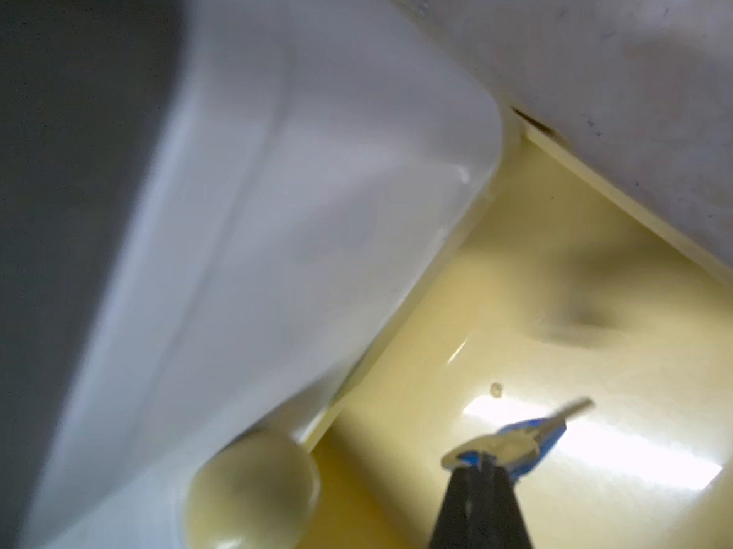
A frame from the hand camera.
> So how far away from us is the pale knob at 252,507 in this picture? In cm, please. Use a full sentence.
The z-distance from the camera to the pale knob at 252,507 is 10.5 cm.
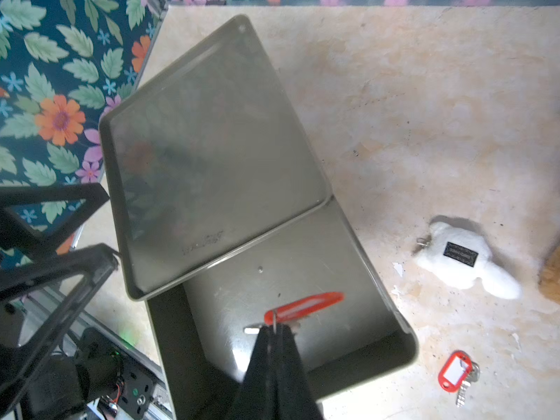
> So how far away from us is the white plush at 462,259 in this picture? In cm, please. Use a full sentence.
The z-distance from the camera to the white plush at 462,259 is 29.4 cm.
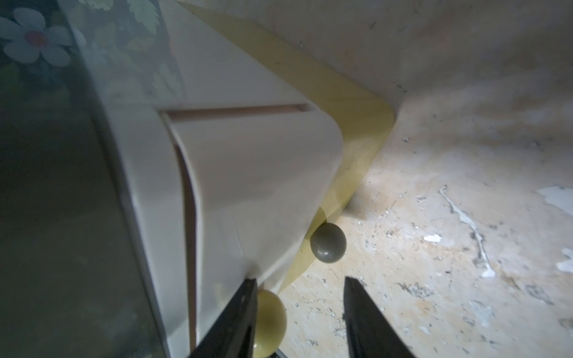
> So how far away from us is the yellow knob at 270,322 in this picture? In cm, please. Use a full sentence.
The z-distance from the camera to the yellow knob at 270,322 is 10.3 cm.
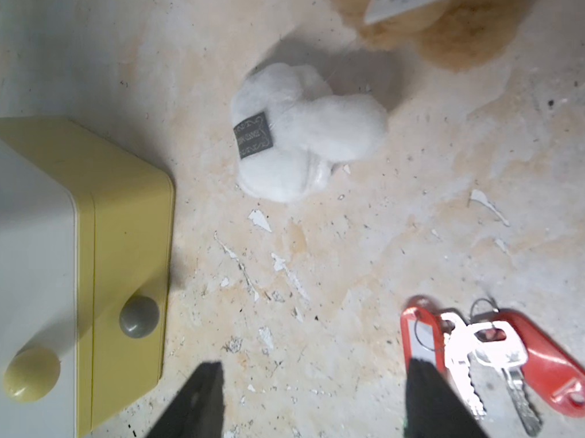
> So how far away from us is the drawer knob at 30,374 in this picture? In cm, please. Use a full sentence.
The z-distance from the camera to the drawer knob at 30,374 is 25.3 cm.
